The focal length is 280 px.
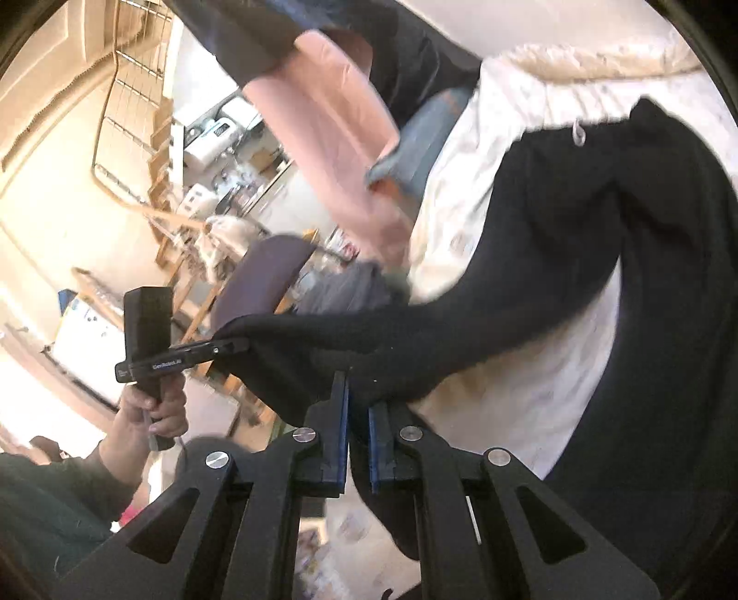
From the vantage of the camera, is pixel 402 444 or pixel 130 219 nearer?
pixel 402 444

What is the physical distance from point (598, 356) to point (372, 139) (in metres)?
0.68

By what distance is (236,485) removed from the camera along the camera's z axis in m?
0.06

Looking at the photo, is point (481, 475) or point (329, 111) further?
point (329, 111)

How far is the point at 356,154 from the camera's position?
2.449 feet

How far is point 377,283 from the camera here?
552 mm

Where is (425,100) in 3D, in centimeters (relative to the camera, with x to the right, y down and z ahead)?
(20.7, -65.0, 70.7)

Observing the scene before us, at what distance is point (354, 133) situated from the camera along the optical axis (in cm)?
68.4

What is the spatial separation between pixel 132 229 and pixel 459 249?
9.180 ft

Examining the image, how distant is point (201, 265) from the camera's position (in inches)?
53.86

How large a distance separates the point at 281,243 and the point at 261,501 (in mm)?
849

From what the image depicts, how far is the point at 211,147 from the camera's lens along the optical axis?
223.1cm

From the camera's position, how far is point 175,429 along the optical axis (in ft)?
0.74

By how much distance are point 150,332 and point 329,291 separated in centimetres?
42.2

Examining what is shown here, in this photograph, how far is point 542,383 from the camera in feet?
0.86

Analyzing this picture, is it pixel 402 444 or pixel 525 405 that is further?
pixel 525 405

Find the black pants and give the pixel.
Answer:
[623, 231]

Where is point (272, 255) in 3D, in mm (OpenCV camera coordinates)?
(-267, -158, 833)

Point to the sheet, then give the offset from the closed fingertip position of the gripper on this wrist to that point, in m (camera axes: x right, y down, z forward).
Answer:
(521, 360), offset (0.192, 0.028, 0.167)
